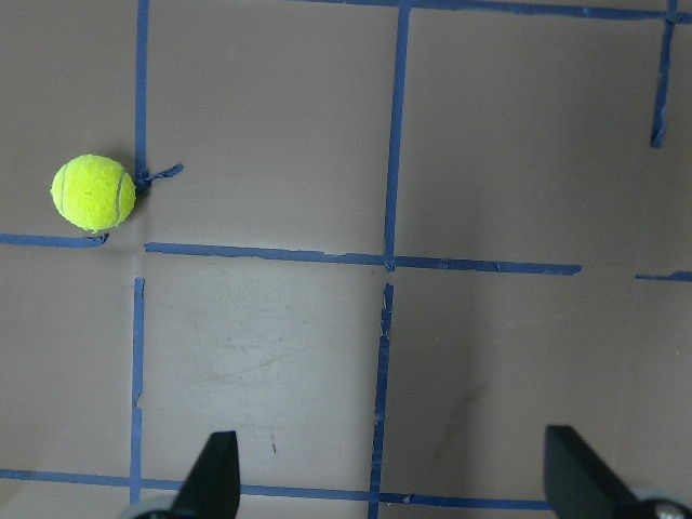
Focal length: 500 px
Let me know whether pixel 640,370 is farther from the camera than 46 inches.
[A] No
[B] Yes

[A]

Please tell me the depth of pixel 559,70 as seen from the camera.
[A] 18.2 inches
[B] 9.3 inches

[A]

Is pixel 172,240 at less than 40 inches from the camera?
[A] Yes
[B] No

[A]

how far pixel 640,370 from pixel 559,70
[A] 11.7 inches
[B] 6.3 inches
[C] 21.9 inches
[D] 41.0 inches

[A]

